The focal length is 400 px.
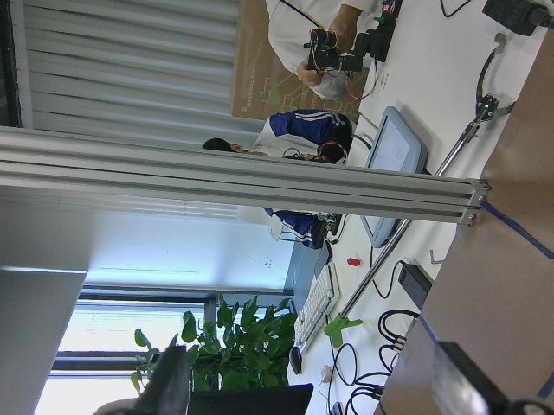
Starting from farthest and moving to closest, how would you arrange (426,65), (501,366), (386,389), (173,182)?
(426,65) → (386,389) → (501,366) → (173,182)

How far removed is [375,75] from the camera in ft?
3.714

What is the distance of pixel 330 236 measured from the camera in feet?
4.518

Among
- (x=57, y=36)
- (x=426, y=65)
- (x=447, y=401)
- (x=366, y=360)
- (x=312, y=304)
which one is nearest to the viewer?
(x=447, y=401)

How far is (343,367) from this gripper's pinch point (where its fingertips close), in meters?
1.132

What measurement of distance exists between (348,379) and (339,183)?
827 millimetres

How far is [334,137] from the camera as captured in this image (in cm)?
152.8

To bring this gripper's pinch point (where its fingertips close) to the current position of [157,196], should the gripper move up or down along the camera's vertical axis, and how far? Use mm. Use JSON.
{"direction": "up", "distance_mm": 70}

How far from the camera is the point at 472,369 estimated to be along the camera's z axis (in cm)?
12.2

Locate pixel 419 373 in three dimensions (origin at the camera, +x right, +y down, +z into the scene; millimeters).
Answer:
(242, 298, 704)

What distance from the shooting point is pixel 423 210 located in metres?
0.568

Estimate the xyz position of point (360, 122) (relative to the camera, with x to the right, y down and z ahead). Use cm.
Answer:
(23.8, -25.1, 121.4)

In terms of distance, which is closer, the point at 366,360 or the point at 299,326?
the point at 366,360

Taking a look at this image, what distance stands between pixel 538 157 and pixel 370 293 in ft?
2.093

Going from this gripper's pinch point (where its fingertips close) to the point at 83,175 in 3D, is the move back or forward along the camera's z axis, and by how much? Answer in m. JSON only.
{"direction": "forward", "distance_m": 0.307}

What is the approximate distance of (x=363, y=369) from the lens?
3.494ft

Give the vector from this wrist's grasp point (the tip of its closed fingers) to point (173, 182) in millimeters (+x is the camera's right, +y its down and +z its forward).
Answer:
(-144, -87, 333)

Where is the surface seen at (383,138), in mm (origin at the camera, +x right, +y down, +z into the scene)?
(252, -165, 997)

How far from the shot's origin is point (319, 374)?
1.378m

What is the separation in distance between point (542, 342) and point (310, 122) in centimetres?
123.8

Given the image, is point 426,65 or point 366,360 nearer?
point 426,65

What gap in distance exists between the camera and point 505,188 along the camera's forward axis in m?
0.545

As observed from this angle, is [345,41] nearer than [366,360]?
No

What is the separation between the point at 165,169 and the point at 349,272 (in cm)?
83.2

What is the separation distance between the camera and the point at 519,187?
521mm

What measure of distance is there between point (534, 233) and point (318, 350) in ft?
3.472

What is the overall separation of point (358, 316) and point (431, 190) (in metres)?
0.653
